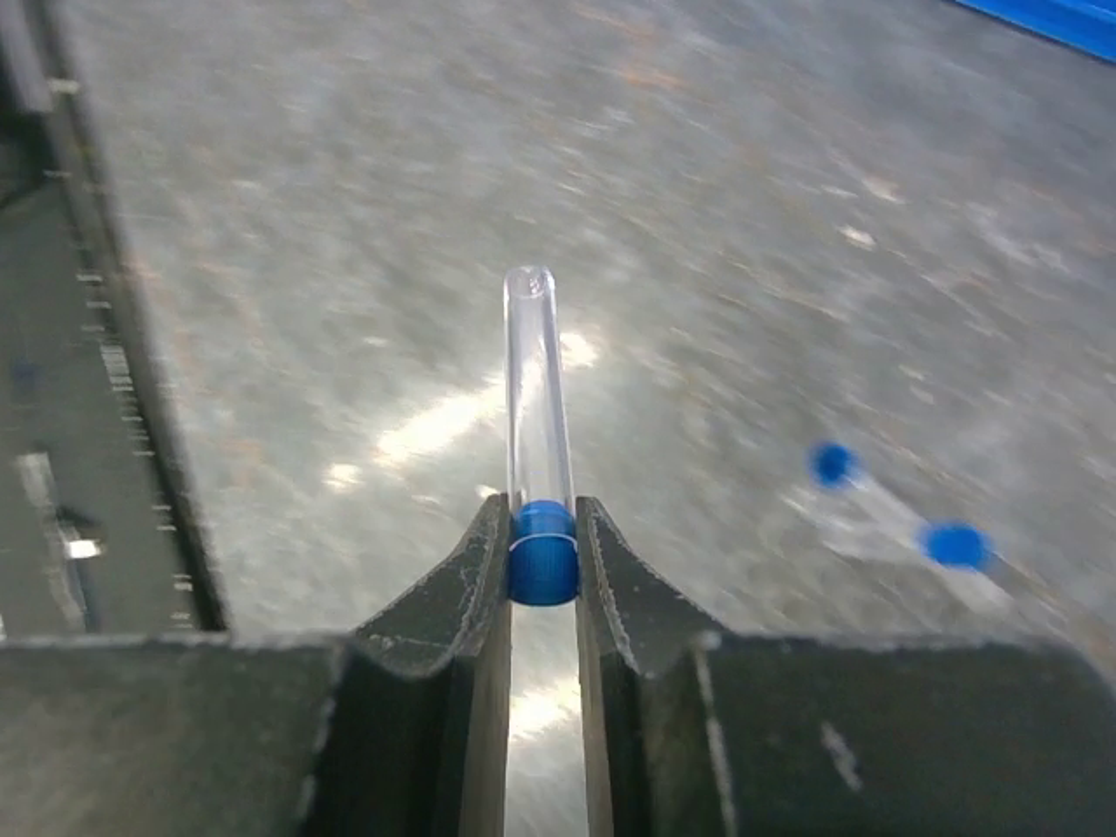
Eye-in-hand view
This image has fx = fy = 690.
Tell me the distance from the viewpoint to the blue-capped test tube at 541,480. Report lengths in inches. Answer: It's 5.2 in away.
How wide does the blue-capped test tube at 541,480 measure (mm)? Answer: 12 mm
